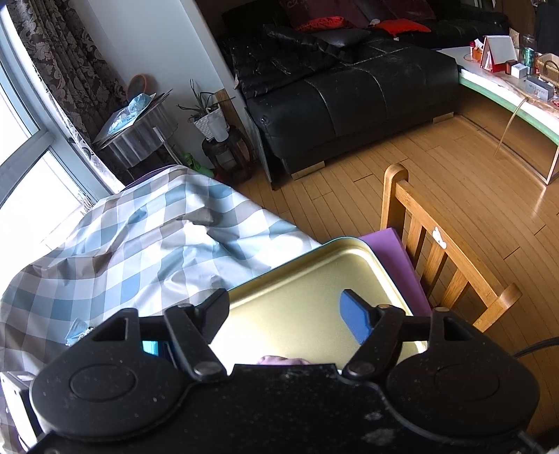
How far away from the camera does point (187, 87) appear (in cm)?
96.8

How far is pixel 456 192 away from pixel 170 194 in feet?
3.020

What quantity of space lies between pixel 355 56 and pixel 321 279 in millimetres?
1155

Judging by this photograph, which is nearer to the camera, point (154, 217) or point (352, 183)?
point (154, 217)

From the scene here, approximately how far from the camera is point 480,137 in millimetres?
896

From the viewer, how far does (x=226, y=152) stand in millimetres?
1140

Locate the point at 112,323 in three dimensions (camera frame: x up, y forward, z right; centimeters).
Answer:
(-3.1, 7.0, -5.9)

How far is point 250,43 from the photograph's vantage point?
0.930 metres

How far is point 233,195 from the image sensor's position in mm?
613

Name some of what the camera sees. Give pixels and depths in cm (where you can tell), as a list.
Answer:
- purple mat (394, 262): 32.2 cm
- black sofa (349, 97): 85.7 cm
- tray (297, 290): 34.0 cm
- pink pouch (279, 359)
- wooden chair (436, 251): 27.0 cm

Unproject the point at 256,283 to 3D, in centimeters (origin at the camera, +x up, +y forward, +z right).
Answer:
(-7.1, 34.6, -4.0)

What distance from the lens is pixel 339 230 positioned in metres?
0.870

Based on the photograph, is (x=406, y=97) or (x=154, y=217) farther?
(x=406, y=97)

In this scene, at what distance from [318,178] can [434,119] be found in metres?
0.673

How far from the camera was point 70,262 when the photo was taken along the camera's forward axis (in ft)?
1.679

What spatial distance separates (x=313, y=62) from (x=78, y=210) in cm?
273.6

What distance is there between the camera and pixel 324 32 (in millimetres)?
1085

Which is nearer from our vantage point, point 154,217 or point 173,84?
point 154,217
